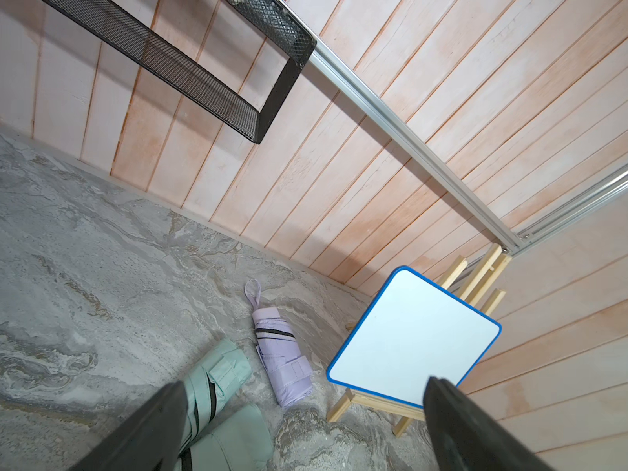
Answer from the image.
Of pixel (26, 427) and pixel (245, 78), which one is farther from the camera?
Pixel (245, 78).
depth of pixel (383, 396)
About 18.4 in.
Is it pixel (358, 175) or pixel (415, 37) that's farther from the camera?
Pixel (358, 175).
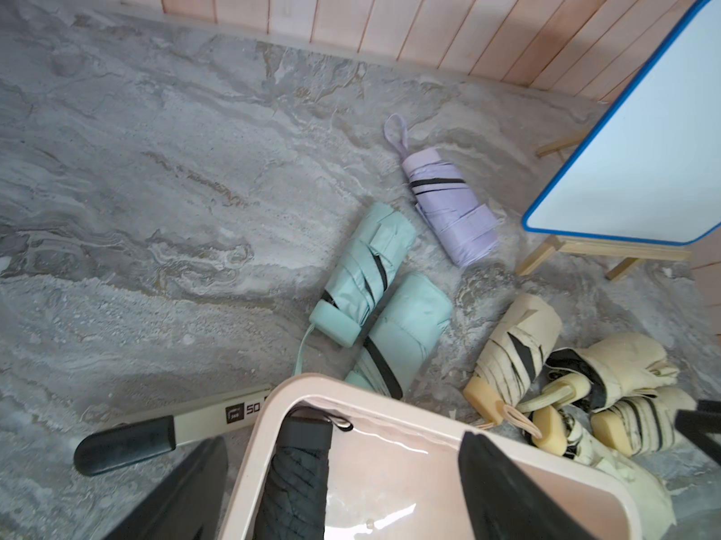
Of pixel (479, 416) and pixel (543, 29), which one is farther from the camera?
Pixel (543, 29).
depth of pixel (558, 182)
About 12.4 in.
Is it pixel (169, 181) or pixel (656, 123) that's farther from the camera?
Pixel (169, 181).
